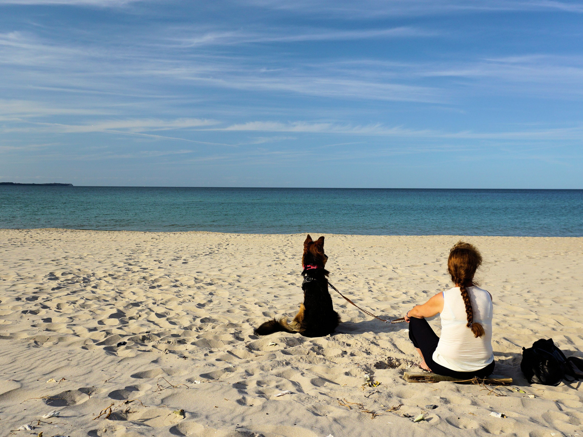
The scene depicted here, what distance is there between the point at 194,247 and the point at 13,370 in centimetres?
968

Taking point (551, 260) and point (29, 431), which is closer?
point (29, 431)

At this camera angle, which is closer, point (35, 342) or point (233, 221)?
point (35, 342)

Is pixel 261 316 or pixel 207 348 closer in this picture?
pixel 207 348

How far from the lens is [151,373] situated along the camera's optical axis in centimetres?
365

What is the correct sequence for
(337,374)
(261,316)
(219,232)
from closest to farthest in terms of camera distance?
(337,374)
(261,316)
(219,232)

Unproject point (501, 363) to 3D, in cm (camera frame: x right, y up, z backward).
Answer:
(215, -149, -399)

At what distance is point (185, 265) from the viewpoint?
9.42 metres

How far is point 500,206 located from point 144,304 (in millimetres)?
51492

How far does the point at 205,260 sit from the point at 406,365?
7252 mm

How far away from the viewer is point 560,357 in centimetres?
358

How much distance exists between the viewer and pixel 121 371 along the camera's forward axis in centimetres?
367

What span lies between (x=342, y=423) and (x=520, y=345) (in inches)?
112

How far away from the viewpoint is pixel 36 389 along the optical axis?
319 centimetres

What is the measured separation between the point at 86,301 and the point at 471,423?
5.47 m

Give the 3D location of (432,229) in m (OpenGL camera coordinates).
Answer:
(8.68, -0.69, -24.06)

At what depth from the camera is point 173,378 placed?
3541 millimetres

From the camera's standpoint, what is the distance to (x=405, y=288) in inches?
292

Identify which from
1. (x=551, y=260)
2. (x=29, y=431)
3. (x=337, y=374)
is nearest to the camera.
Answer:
(x=29, y=431)

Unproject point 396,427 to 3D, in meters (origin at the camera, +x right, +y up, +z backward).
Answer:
(0.73, -1.45, -2.71)

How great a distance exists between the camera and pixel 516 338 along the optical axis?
468cm

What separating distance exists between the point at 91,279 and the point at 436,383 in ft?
21.2

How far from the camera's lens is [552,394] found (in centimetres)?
323
